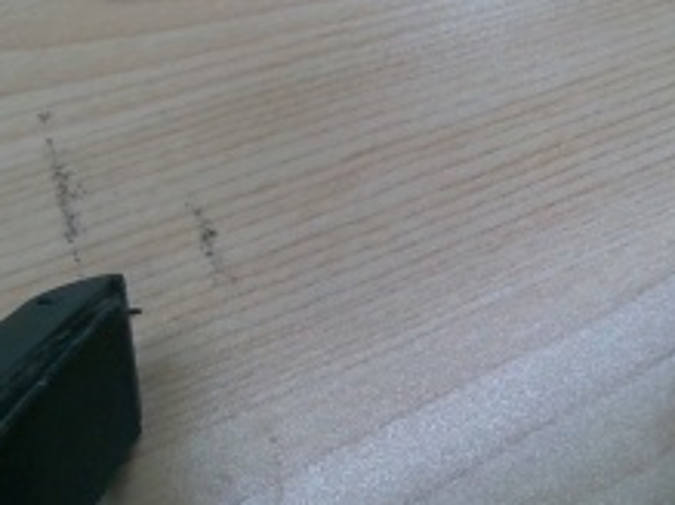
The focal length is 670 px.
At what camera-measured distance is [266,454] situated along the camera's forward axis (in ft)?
0.317

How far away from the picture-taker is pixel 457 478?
3.67 inches

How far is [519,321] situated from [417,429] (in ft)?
0.077

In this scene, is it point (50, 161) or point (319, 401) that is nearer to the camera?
point (319, 401)

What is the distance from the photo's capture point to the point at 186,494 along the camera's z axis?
0.311 feet

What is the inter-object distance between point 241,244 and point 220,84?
36 millimetres

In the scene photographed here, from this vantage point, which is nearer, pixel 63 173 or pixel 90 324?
pixel 90 324

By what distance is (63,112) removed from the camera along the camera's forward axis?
12.9 centimetres

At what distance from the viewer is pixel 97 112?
12.8cm

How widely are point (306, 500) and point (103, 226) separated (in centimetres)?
5.8

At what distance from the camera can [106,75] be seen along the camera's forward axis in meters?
0.132

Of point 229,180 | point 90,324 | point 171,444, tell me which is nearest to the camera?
point 90,324

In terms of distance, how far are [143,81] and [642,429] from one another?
0.107m

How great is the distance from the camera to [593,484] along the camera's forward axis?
9.2cm

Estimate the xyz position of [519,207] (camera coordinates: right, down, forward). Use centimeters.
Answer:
(3.1, -0.8, 11.3)

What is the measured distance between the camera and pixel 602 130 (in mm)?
120

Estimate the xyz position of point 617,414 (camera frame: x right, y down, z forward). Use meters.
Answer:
(0.041, 0.024, 0.096)

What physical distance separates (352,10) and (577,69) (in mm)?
46

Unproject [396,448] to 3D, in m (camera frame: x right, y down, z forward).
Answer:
(0.009, 0.028, 0.096)

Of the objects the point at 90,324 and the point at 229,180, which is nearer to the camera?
the point at 90,324

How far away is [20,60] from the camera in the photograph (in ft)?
0.445

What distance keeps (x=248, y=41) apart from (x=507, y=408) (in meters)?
0.086

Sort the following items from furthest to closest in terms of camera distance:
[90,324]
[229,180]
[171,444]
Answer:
[229,180] → [171,444] → [90,324]
